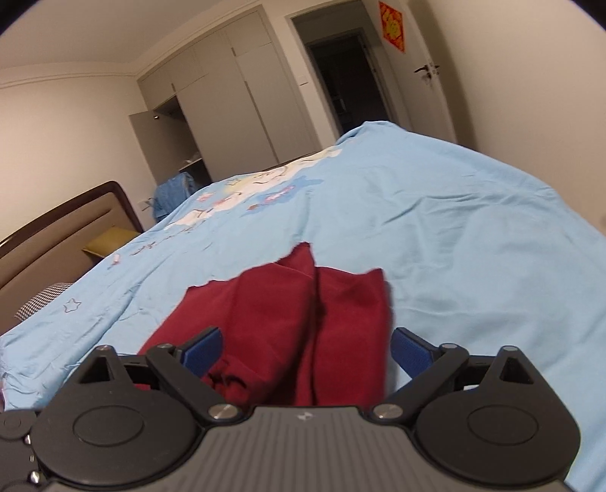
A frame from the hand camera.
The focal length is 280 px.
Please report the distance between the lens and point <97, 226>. 1812 mm
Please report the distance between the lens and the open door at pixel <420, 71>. 1797 mm
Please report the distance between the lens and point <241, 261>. 526 mm
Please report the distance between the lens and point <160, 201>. 2764 mm
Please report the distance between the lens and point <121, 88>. 2370 mm
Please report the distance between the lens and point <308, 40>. 3084 mm
